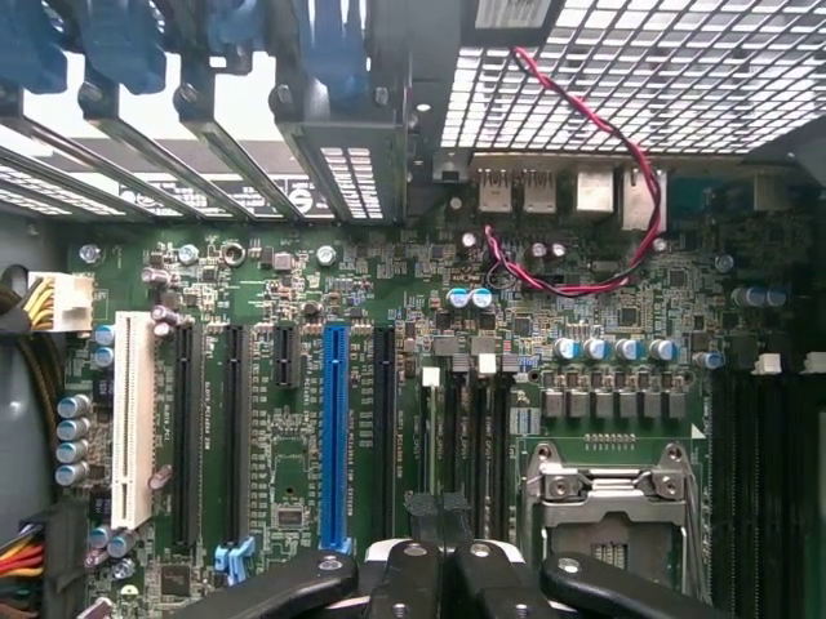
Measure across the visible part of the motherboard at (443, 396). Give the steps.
True size ≈ 27.1 cm
Edges: (66, 412), (712, 386)
Apparent size = √((712 − 66)² + (412 − 386)²) = 647 px
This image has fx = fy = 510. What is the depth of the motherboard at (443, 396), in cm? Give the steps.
Distance from the camera = focal length × true size ÷ apparent size = 510 × 27.1 ÷ 647 = 21.4 cm
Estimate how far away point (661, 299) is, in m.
0.219
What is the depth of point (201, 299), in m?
0.216
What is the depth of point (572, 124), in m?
0.160
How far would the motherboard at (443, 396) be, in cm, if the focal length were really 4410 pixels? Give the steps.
Distance from the camera = focal length × true size ÷ apparent size = 4410 × 27.1 ÷ 647 = 184.7 cm
